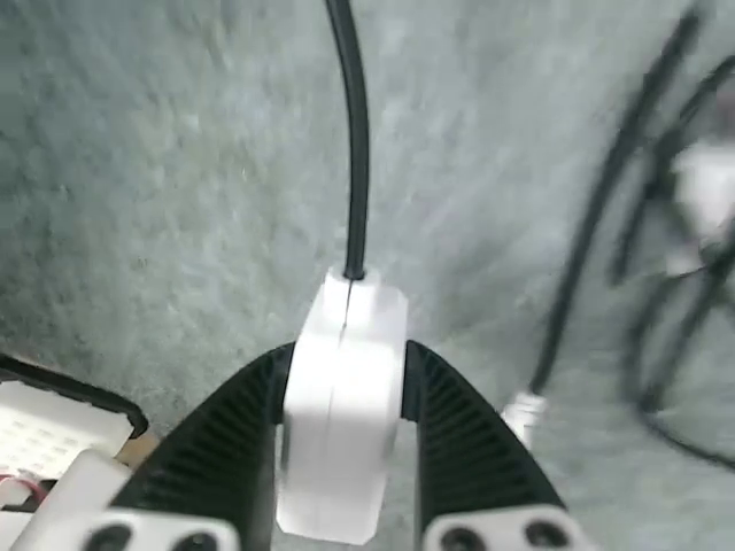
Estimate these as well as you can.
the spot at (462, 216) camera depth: 6.5 in.
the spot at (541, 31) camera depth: 5.3 in.
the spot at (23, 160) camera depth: 6.6 in.
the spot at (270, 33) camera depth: 5.6 in.
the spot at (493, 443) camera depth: 3.8 in.
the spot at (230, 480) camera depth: 3.4 in.
